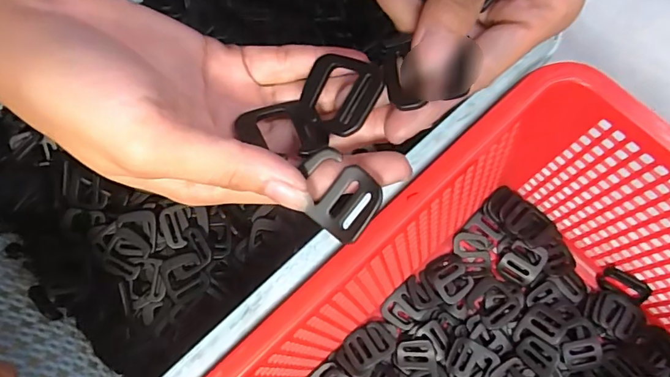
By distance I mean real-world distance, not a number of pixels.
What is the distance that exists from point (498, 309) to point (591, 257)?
76 millimetres

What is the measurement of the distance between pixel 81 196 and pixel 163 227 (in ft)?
0.221

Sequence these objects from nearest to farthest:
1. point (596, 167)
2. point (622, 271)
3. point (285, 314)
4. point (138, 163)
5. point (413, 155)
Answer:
point (138, 163) < point (285, 314) < point (413, 155) < point (596, 167) < point (622, 271)

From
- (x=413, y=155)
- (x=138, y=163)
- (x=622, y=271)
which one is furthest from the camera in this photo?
(x=622, y=271)

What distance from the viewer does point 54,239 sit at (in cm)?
32.2

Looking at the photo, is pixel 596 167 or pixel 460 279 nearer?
pixel 596 167

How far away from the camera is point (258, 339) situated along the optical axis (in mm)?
217

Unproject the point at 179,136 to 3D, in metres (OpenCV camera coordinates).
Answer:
(-0.048, -0.016, 0.146)

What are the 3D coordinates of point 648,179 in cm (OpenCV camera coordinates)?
(16.5, -0.5, 24.7)

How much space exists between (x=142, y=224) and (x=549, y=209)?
0.929ft

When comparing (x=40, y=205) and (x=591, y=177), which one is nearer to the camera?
(x=591, y=177)

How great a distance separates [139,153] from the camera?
5.58 inches

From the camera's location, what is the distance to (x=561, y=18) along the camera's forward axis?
0.167 metres

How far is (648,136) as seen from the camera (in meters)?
0.234

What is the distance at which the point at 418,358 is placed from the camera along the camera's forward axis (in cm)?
31.6

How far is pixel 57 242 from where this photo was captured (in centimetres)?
32.1

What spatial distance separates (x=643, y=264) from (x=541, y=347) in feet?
0.273

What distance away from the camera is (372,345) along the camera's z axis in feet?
1.060

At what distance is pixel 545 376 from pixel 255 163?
10.02 inches

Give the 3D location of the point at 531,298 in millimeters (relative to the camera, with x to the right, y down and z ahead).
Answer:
(135, 76, 323)

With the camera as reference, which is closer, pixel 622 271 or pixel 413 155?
pixel 413 155

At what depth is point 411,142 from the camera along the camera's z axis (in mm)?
246

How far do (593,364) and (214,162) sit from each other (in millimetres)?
287
